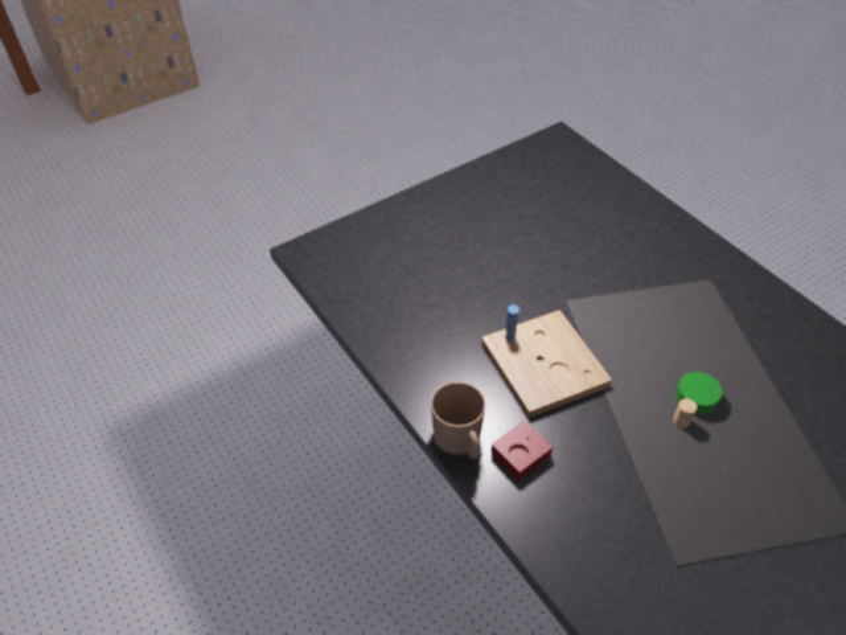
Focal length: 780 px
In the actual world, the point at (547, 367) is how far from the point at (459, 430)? 20.5 cm
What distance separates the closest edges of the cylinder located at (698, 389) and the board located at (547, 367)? 9.6 cm
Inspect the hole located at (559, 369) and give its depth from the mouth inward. 0.5 cm
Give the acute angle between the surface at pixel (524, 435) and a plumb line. 90 deg
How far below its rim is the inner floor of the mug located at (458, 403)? 7.2 cm
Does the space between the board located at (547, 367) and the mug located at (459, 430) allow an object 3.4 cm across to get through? Yep
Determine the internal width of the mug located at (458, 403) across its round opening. 7.1 cm
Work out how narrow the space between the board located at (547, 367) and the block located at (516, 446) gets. 2.0 cm
